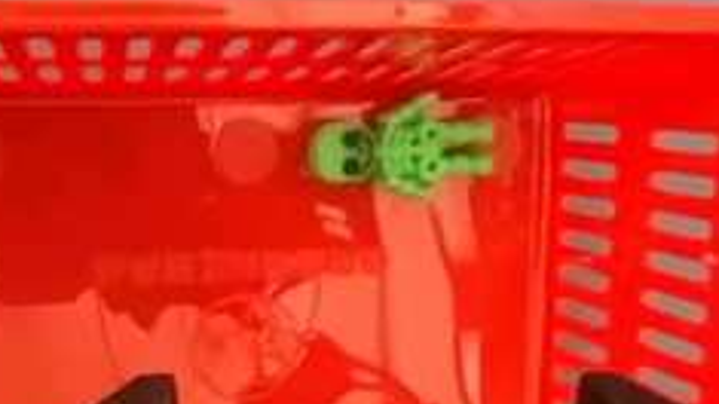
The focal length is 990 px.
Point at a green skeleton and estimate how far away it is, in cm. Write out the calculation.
Position in the image: (402, 151)
Edges: (321, 177), (491, 126)
Apparent span = sqrt((491 - 321)^2 + (177 - 126)^2) = 177 px
True span: about 3.4 cm
Depth = focal length * true span / apparent span = 990 * 3.4 / 177 = 19.0 cm
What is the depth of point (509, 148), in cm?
19.7
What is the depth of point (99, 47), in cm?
14.3
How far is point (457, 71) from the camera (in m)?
0.172
